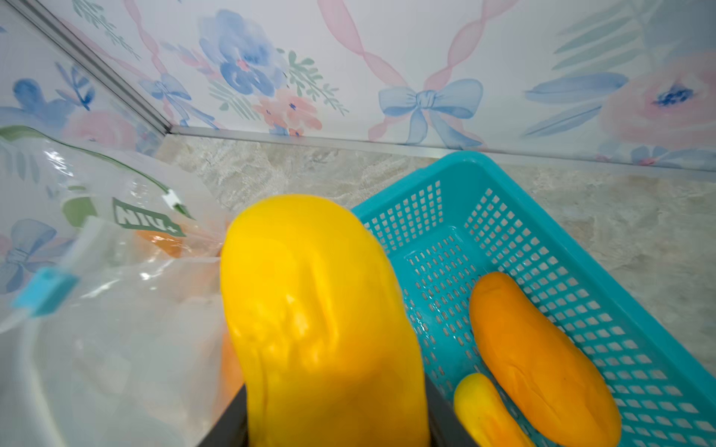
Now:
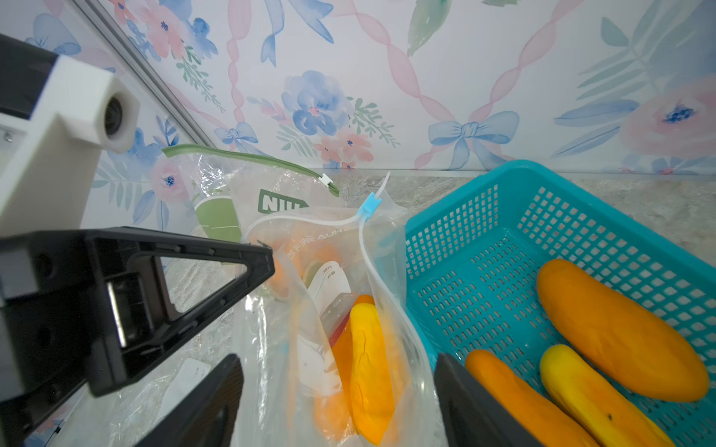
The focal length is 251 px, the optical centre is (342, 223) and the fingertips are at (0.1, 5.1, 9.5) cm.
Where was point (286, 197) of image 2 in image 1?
[143, 210]
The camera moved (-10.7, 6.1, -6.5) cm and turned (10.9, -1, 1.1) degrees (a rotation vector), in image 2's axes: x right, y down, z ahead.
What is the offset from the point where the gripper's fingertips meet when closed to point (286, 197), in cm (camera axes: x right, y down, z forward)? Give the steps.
In image 1: (143, 210)
Lens distortion: small
With the camera's turn undone = (143, 210) rotated by (-10.9, 1, -1.1) degrees = (148, 262)
Disparity in x = 148 - 286 = -138 px
Pixels from centre = 148 - 342 = -194 px
Depth = (focal length · move right - pixels from centre · move ahead) / disparity = (251 · (-10.7) - (-194) · (-6.5)) / (-138) = (-2685.7 - 1261) / (-138) = -3946.7 / (-138) = 28.6 cm
Right of the camera ≈ -6.4 cm
Down from the camera ≈ -2.8 cm
From the fingertips = (right, down, depth) - fingertips = (-6.4, -2.8, 28.6) - (0.1, 5.1, 9.5) = (-6.5, -7.9, 19.1) cm
Would closing now pinch that exact spot? no
